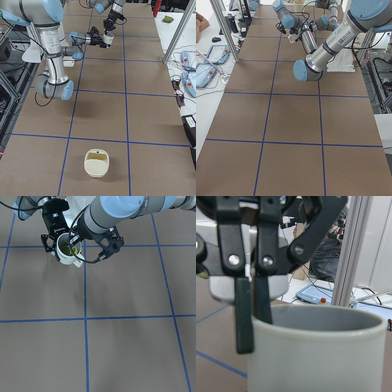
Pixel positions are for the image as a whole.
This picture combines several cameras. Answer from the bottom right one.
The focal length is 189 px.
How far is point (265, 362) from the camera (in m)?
0.100
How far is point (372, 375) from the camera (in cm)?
10.4
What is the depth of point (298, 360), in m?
0.092
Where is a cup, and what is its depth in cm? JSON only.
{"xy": [319, 355], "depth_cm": 9.1}
